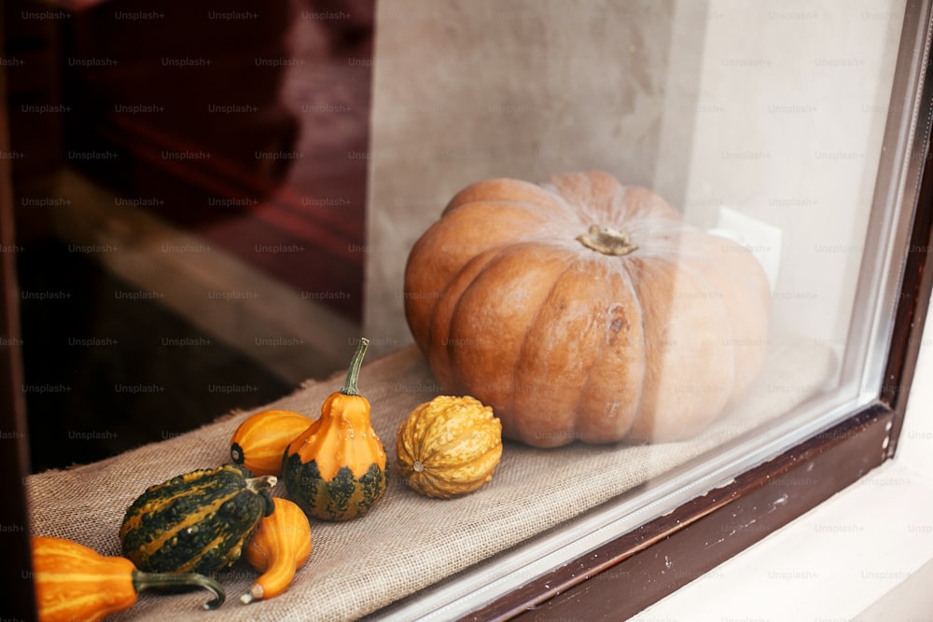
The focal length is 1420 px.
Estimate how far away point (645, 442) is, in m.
1.25
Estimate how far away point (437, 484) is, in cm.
115.6
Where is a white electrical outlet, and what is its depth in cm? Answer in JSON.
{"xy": [753, 239], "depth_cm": 138.5}
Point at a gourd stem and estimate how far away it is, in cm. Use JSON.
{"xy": [180, 582], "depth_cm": 100.5}
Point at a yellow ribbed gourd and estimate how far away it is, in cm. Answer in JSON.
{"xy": [449, 447], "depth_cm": 115.1}
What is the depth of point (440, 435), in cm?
115.6
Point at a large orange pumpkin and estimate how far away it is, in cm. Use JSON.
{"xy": [586, 311], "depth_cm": 121.1}
